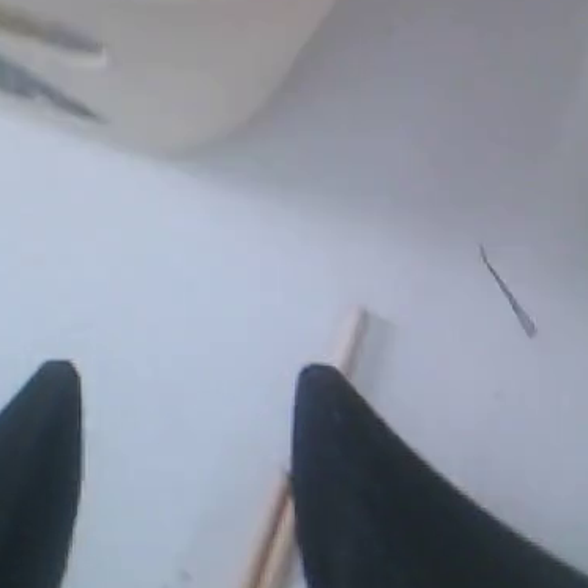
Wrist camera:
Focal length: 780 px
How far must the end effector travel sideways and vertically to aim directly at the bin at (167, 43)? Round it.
0 centimeters left, 6 centimeters up.

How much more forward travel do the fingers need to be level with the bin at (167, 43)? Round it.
6 centimeters.

